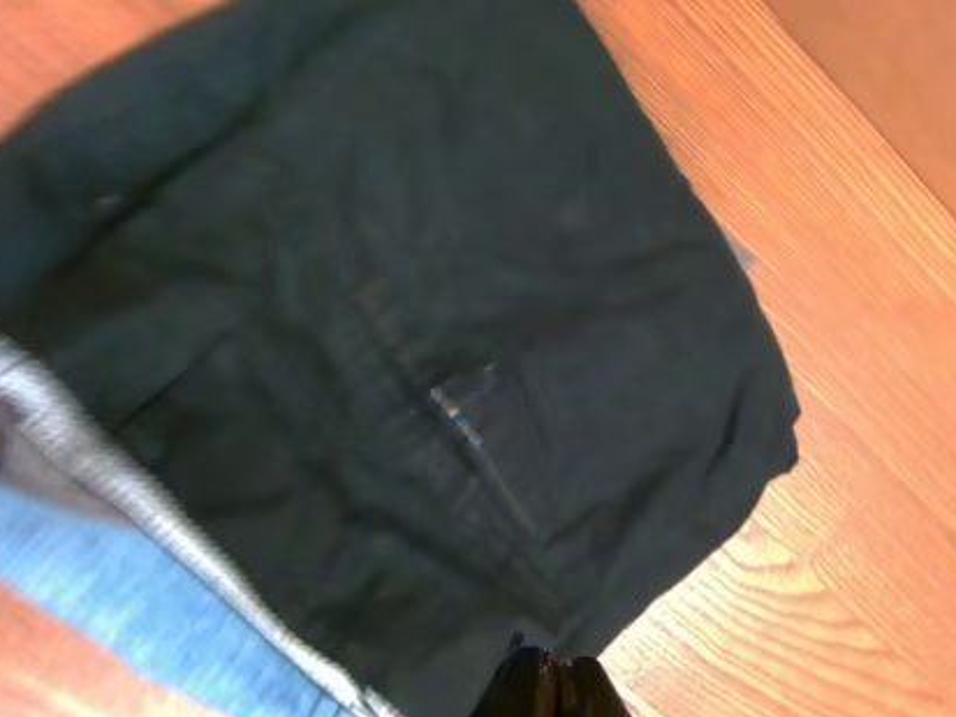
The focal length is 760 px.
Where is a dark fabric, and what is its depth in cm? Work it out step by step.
Pixel: (343, 244)
Opposite edges: (150, 44), (647, 602)
Size in pixels = sqrt((647 - 150)**2 + (602 - 44)**2) = 747 px
True size ~ 31.9 cm
Distance = focal length * true size / size in pixels = 760 * 31.9 / 747 = 32.5 cm
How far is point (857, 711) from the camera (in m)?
0.472
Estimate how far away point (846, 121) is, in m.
0.484
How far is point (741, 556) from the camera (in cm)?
45.1
